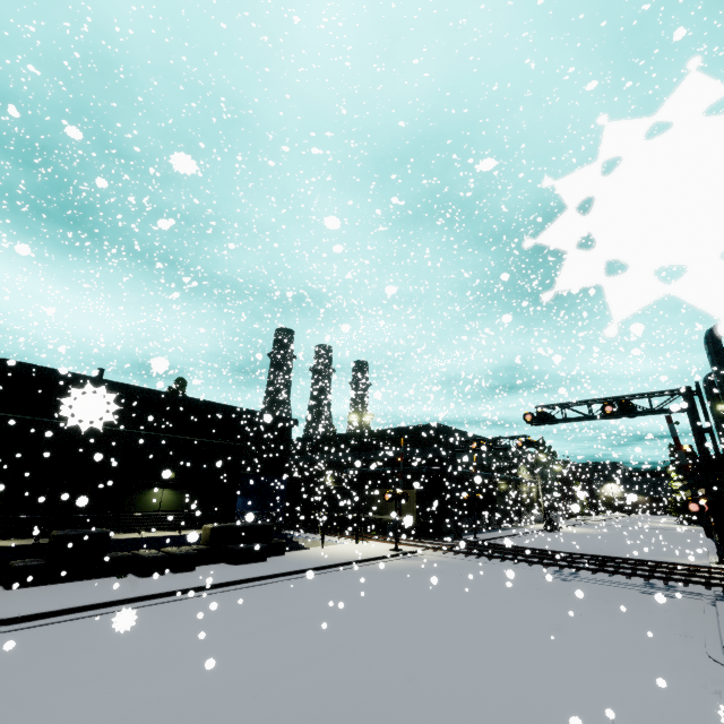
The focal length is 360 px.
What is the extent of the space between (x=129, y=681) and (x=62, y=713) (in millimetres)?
1322

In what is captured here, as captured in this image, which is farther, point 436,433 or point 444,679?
point 436,433

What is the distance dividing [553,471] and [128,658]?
7402 centimetres

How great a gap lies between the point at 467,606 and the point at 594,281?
16787 mm

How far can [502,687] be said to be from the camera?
7.95 meters

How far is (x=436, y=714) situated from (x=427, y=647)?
10.6ft

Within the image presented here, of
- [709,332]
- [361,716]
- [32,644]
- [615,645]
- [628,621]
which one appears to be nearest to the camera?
[361,716]

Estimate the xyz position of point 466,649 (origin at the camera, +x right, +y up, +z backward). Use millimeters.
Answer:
(2843, -7823, -9836)

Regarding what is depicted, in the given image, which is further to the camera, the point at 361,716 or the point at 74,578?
the point at 74,578

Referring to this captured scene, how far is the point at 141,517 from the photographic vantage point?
1897 cm

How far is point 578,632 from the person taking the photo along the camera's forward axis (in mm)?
11328

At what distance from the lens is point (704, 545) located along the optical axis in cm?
3494

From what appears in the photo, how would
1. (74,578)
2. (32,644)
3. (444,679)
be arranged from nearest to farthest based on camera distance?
(444,679), (32,644), (74,578)

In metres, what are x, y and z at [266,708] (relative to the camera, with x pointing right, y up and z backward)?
(-1.82, -6.60, -6.89)

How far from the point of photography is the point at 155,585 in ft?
47.0

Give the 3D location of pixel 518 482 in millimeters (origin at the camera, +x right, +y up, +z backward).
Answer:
(21478, -16516, -49625)

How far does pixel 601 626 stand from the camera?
11984 millimetres

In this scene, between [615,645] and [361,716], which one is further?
[615,645]

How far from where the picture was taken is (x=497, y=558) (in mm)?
23094

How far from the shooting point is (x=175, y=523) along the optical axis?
793 inches

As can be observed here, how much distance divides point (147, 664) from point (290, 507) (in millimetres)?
35883

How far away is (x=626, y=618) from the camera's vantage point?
507 inches

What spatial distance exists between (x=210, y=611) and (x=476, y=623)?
351 inches
